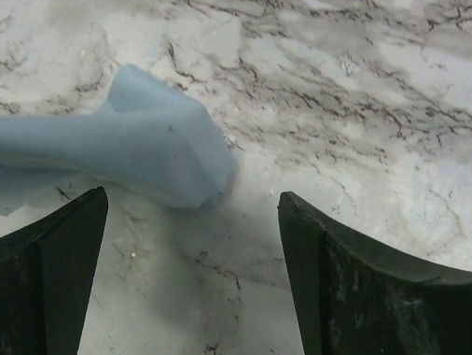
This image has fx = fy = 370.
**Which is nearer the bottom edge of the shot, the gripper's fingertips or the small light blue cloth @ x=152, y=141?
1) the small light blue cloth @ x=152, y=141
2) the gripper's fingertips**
2)

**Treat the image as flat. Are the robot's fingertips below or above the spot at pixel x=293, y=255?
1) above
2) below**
1)

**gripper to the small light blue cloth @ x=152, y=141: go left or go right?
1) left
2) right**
1)

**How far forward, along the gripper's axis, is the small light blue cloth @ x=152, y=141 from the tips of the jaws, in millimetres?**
5 millimetres

